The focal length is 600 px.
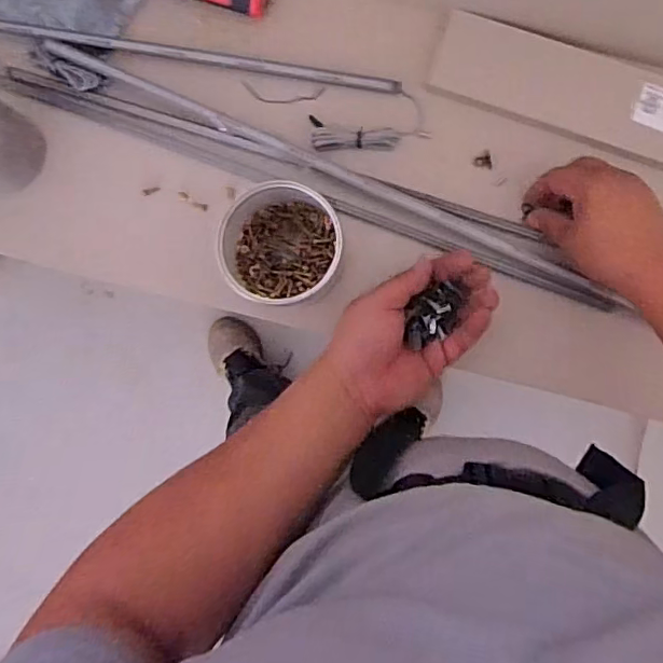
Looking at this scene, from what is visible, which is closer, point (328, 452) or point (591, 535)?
point (591, 535)

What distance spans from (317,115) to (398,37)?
0.360 feet

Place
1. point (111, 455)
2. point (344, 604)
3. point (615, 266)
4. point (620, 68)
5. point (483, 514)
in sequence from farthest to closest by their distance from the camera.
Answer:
point (111, 455) > point (620, 68) > point (615, 266) > point (483, 514) > point (344, 604)

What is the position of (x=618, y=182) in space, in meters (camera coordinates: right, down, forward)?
(0.231, -0.121, 0.459)

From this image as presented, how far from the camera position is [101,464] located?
98.1cm

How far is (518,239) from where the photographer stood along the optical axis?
1.767 feet

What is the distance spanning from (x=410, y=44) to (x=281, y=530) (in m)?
0.438

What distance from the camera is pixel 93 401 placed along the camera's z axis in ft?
3.117

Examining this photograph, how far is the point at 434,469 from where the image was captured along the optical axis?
0.455 meters

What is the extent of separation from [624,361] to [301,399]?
29.4 centimetres

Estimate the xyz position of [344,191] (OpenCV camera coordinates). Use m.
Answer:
(0.013, -0.132, 0.542)

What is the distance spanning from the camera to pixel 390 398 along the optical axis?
504mm

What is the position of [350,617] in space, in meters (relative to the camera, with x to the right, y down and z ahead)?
(0.011, 0.140, 0.332)

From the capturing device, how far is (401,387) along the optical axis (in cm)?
50.8

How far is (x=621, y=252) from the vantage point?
17.87 inches

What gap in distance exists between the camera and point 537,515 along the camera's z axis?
0.385 metres

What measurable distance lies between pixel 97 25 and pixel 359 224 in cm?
32.5

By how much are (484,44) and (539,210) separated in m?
0.169

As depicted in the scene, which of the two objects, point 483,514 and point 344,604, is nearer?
point 344,604

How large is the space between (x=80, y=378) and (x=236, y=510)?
52.3 centimetres

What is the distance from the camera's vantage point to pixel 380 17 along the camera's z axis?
0.538m

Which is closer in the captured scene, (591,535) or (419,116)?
(591,535)

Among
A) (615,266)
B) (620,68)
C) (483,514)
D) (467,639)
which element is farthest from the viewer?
(620,68)
